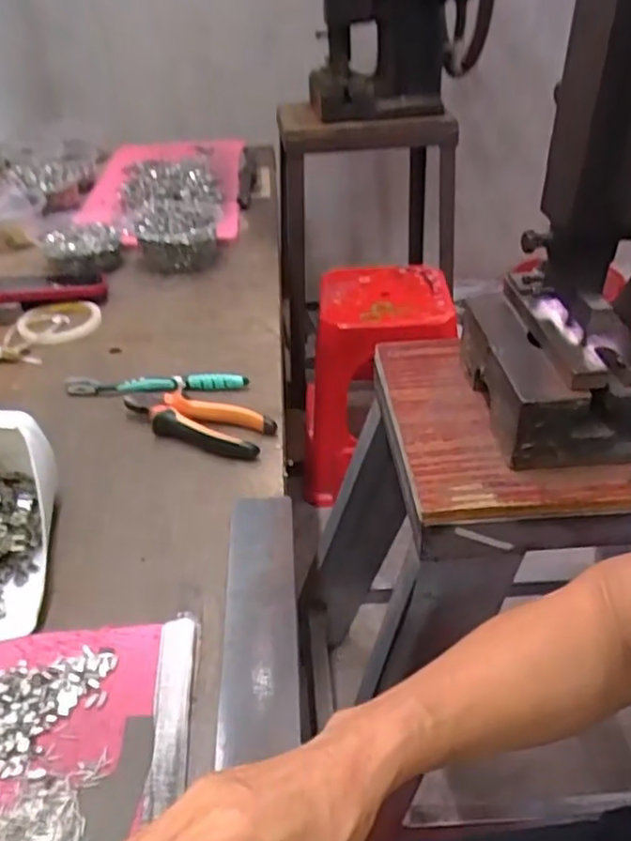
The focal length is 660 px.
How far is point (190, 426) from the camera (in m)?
0.624
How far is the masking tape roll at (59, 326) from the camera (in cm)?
82.7
